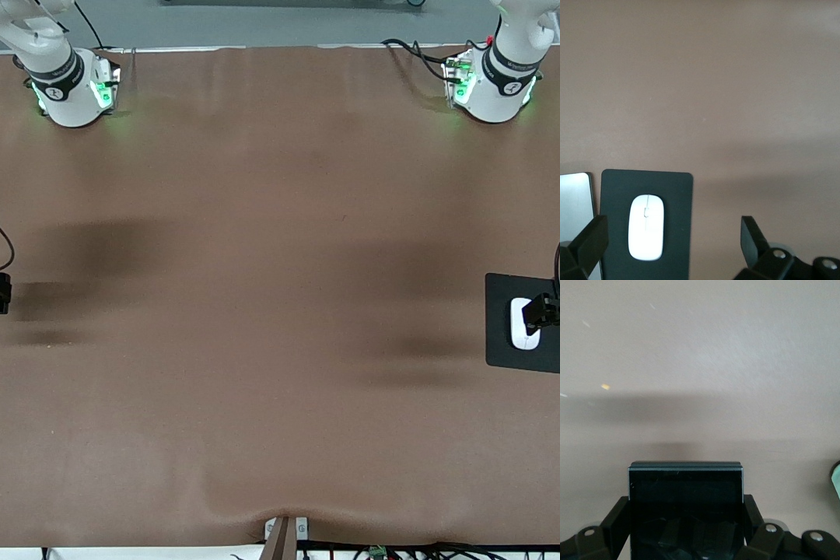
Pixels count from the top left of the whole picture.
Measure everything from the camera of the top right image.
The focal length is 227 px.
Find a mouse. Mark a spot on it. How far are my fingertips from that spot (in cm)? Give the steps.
Where the fingertips would meet: at (674, 228), depth ≈ 16.4 cm
Mouse: at (646, 226), depth ≈ 38.5 cm
Ahead = object depth - fingertip depth = 38.5 - 16.4 = 22.1 cm
Right of the fingertips ≈ -6.1 cm
Down from the fingertips ≈ 8.1 cm
Distance = √(ahead² + right² + down²) = √(22.1² + (-6.1)² + 8.1²) = 24.3 cm
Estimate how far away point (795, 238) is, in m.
0.404
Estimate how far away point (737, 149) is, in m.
0.406
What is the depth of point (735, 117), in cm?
40.6
